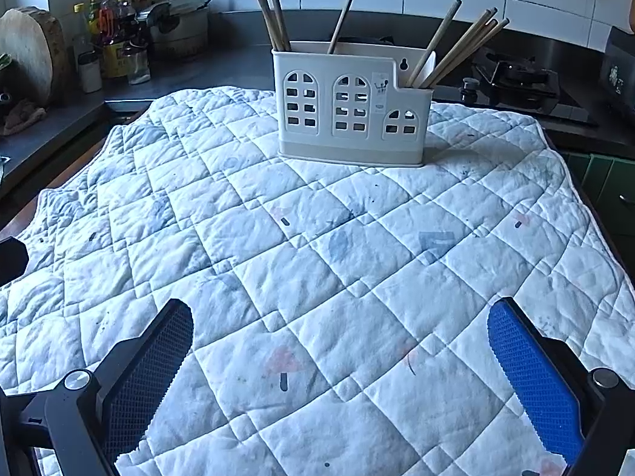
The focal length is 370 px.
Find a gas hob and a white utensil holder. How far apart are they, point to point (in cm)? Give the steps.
Gas hob: pixel (514, 83), depth ~ 83.7 cm
White utensil holder: pixel (351, 107), depth ~ 43.5 cm
Offset in the image plane ~ 47.0 cm
Depth offset = 83.7 - 43.5 = 40.2 cm
Straight-line distance = sqrt(offset in the image plane**2 + depth offset**2) = sqrt(47.0**2 + 40.2**2) = 61.8 cm
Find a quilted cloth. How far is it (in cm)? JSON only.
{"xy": [326, 271], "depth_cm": 32.7}
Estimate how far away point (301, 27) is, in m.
1.111
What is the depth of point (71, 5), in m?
0.807
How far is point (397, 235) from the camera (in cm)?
36.9
